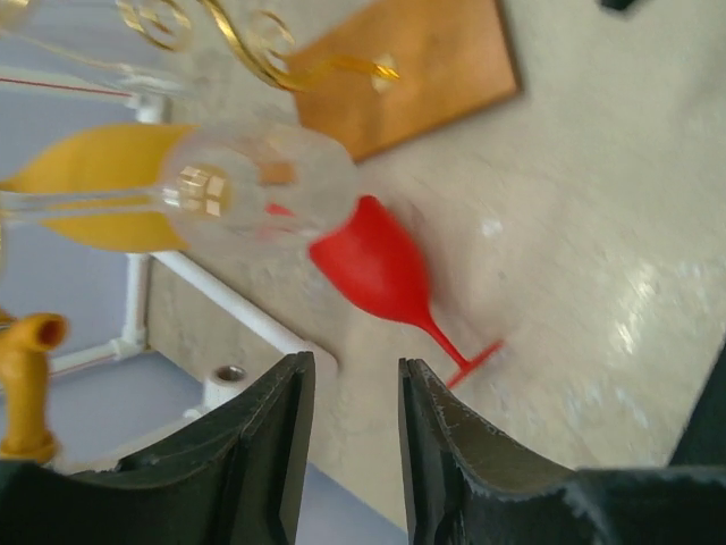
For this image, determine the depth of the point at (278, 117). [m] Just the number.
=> 0.528
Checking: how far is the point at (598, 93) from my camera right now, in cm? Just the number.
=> 33.6
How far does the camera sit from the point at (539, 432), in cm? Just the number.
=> 40.1
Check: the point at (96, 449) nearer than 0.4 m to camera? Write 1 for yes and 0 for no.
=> 0
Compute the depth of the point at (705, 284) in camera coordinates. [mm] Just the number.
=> 315
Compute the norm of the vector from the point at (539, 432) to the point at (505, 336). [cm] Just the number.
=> 8.4
